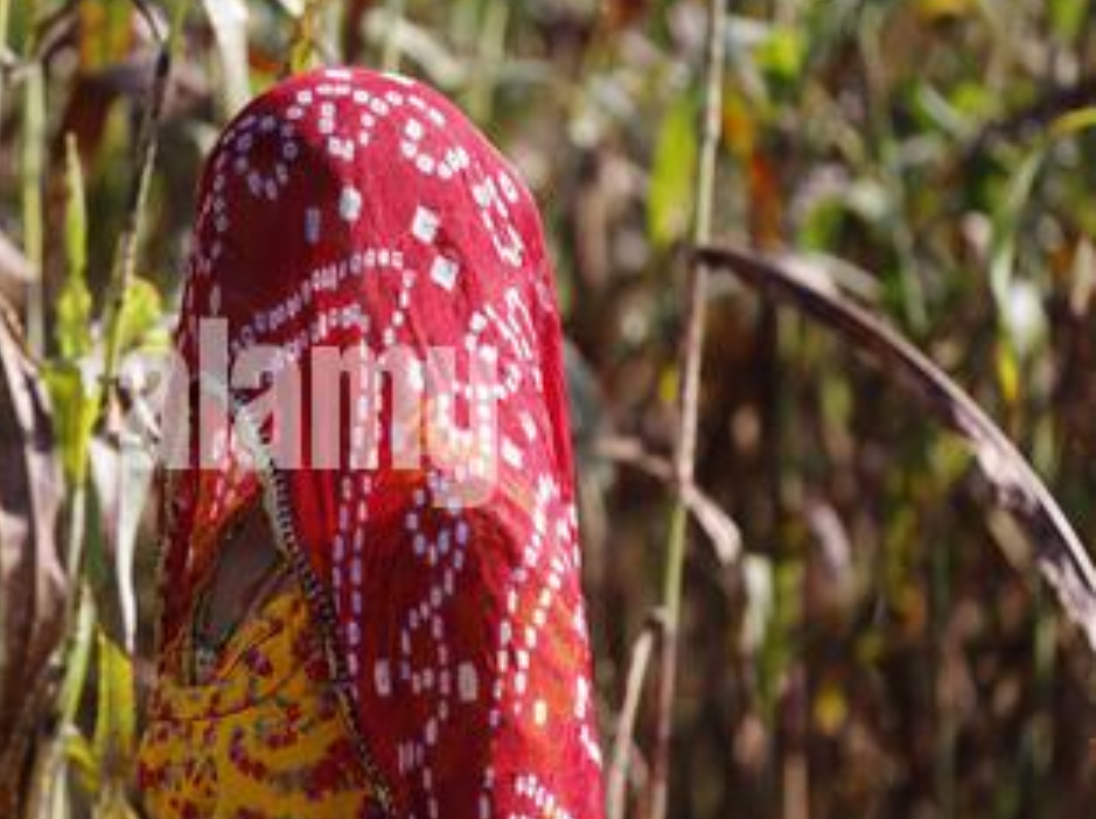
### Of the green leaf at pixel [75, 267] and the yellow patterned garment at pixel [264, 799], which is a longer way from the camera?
The green leaf, by depth.

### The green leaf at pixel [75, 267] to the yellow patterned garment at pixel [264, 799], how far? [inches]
They're about 19.7 in apart.

